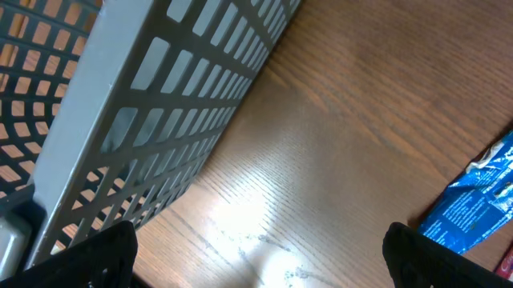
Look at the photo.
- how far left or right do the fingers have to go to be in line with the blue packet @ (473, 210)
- Should be 23.0 cm to the right.
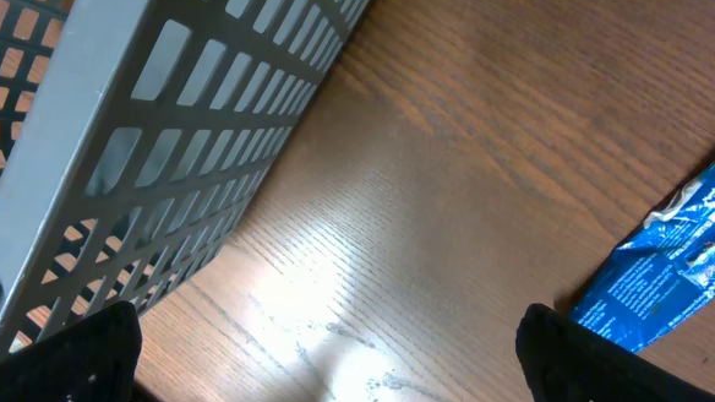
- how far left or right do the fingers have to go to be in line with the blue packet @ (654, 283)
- Should be 22.9 cm to the right.
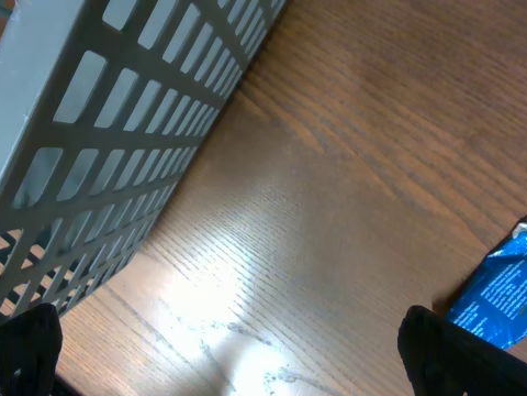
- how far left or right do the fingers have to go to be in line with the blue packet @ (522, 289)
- Should be 23.0 cm to the right.
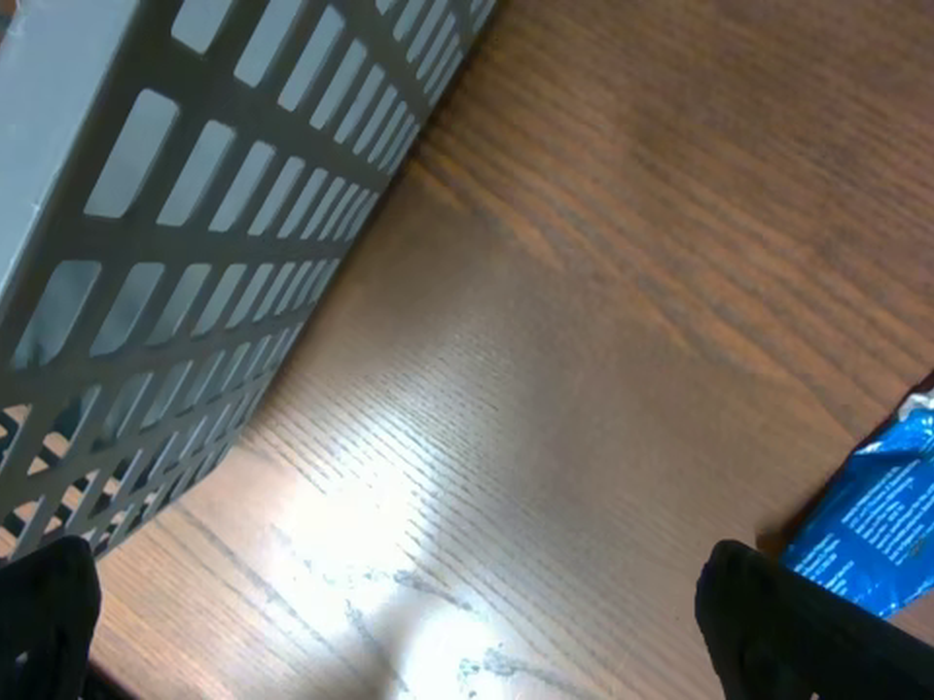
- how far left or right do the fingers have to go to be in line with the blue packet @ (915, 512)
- Should be 22.9 cm to the right.
